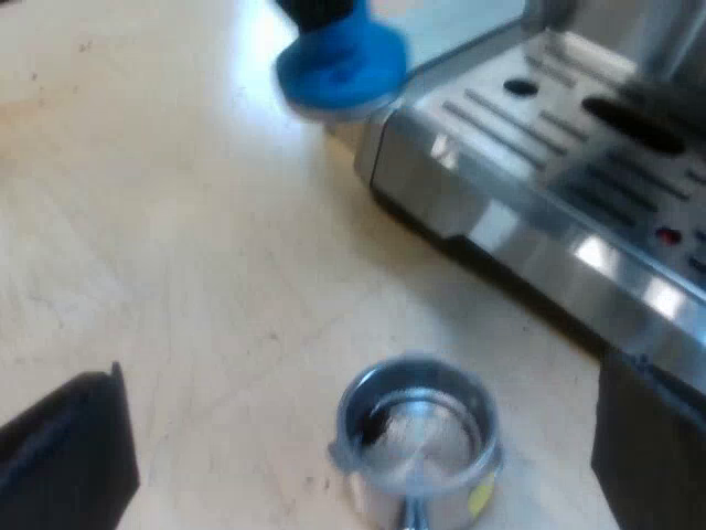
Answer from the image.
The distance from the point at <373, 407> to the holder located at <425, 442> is 2.7 centimeters.
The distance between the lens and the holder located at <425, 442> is 27.4 centimeters.
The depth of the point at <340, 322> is 32.5 centimeters.
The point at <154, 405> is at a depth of 29.5 centimeters.
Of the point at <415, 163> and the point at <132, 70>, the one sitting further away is the point at <132, 70>.
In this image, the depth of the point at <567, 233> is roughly 28.8 centimeters.
